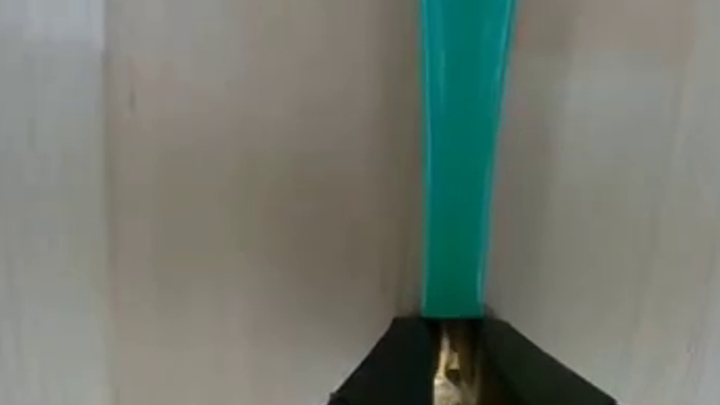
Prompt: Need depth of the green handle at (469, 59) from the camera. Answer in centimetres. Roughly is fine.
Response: About 9 centimetres.

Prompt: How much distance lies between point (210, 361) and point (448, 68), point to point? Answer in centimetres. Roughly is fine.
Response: About 5 centimetres.

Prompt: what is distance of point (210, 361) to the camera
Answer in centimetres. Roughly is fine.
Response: About 10 centimetres.

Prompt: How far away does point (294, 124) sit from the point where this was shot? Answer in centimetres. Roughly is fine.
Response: About 9 centimetres.

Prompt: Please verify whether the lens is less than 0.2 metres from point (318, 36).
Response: Yes.

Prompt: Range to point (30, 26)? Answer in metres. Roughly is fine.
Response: About 0.09 metres.

